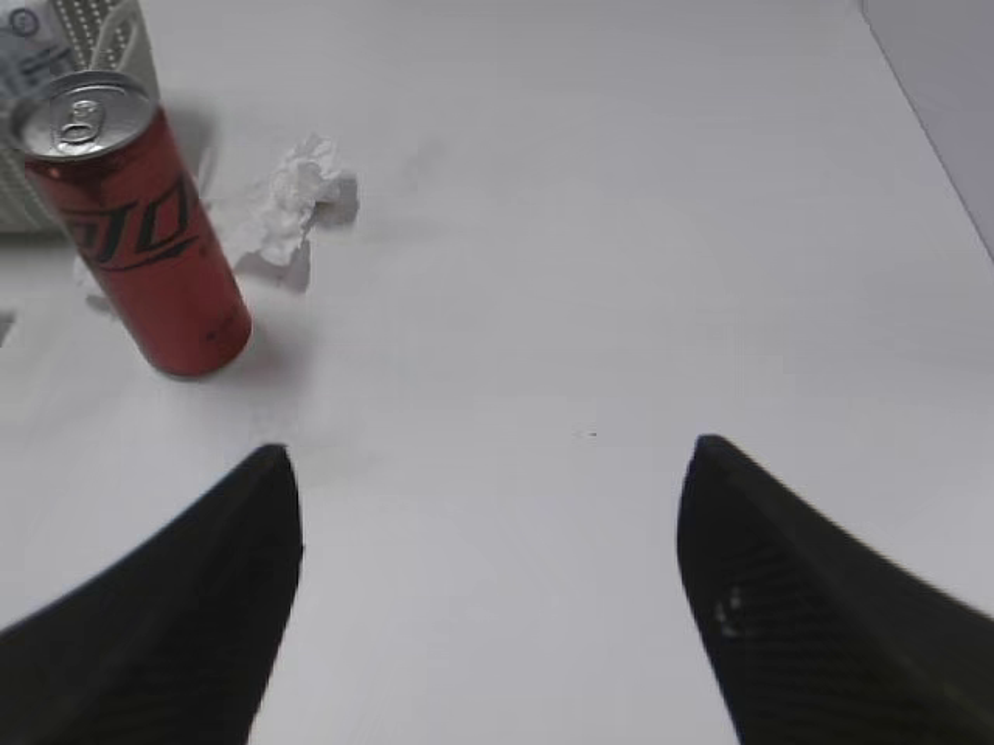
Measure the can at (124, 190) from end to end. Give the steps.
Real size: about 14.2 cm
Endpoints: (56, 80), (229, 360)
Size in pixels = sqrt((229 - 56)^2 + (360 - 80)^2) = 329 px
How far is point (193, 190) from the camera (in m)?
0.318
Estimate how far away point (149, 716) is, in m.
0.072
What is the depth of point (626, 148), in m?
0.493
